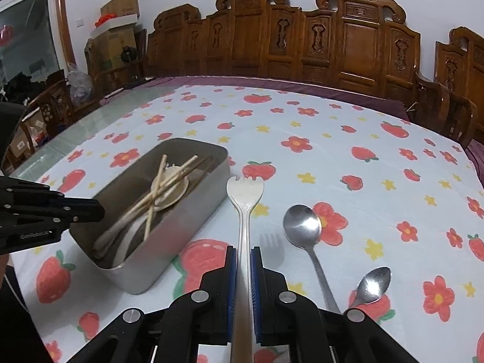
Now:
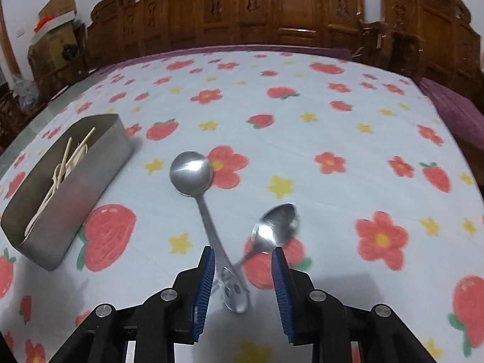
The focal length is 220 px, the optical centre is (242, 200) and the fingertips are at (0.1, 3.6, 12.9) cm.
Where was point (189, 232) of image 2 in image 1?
[303, 282]
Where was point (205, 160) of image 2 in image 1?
[316, 217]
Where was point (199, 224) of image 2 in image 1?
[312, 275]
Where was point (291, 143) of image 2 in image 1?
[378, 209]
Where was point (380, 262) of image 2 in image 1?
[436, 315]
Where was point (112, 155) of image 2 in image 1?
[217, 190]
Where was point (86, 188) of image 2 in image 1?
[190, 219]
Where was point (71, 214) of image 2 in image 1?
[171, 243]
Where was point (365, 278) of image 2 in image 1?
[426, 326]
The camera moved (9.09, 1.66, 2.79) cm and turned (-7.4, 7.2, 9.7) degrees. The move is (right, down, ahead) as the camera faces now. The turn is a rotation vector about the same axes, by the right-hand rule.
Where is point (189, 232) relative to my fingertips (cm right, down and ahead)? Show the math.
Same point in image 1: (303, 282)
Lens distortion: too large to triangulate
Depth by eye: about 18.7 cm
Right of the camera: about -4.7 cm
Down from the camera: about 2.9 cm
From the fingertips = (right, down, depth) - fingertips = (-4.7, 2.9, 18.7) - (0.1, 3.6, 12.9) = (-4.8, -0.7, 5.8) cm
Between the fingers? no
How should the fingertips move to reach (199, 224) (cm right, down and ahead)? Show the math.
Same point in image 1: (312, 275)
Lens distortion: too large to triangulate
Depth by eye: about 19.1 cm
Right of the camera = (x - centre x) * depth / focal length = (199 - 242) * 19.1 / 220 = -3.7 cm
Down from the camera = (y - centre y) * depth / focal length = (224 - 200) * 19.1 / 220 = 2.1 cm
From the fingertips = (right, down, depth) - fingertips = (-3.7, 2.1, 19.1) - (0.1, 3.6, 12.9) = (-3.8, -1.5, 6.2) cm
Between the fingers? no
